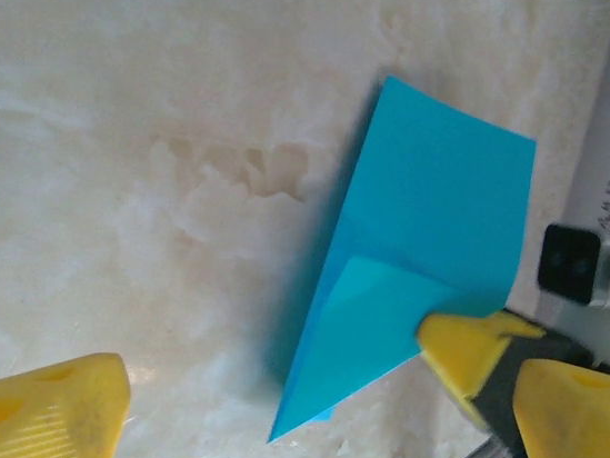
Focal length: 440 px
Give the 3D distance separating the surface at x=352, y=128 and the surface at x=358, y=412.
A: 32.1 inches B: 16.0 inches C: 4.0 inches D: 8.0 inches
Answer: D: 8.0 inches
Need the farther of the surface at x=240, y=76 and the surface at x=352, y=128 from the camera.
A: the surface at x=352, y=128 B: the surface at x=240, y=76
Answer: A: the surface at x=352, y=128
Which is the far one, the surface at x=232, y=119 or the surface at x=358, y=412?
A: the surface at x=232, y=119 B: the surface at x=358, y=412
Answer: B: the surface at x=358, y=412
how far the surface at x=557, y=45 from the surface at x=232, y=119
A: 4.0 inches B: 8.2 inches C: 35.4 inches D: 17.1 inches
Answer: D: 17.1 inches
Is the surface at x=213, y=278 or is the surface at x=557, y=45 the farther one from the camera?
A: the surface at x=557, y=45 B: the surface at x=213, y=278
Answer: A: the surface at x=557, y=45
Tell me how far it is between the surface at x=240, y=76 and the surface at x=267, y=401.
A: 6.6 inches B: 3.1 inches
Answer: A: 6.6 inches
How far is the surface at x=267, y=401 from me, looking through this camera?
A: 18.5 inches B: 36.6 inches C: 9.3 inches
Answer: C: 9.3 inches
